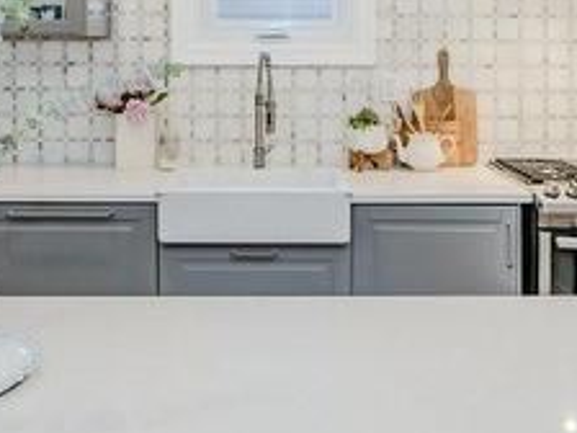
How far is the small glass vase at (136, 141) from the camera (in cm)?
319.7
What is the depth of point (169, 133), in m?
3.293
